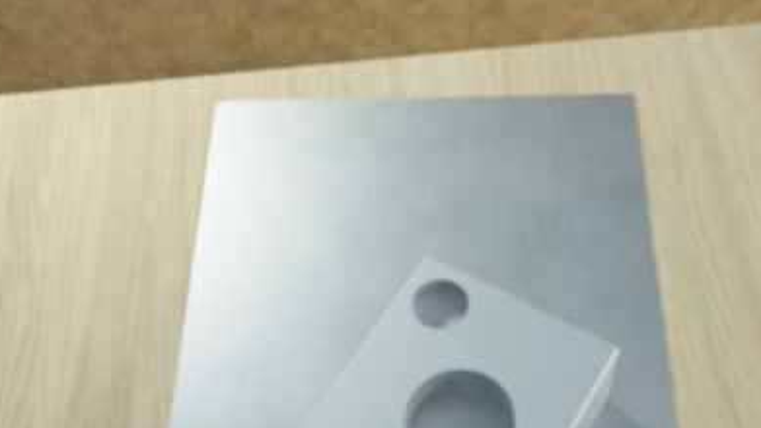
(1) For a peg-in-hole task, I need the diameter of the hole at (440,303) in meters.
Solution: Roughly 0.022 metres.
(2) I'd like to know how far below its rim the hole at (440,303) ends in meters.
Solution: Roughly 0.009 metres.
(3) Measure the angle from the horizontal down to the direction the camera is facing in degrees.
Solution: Roughly 54°.
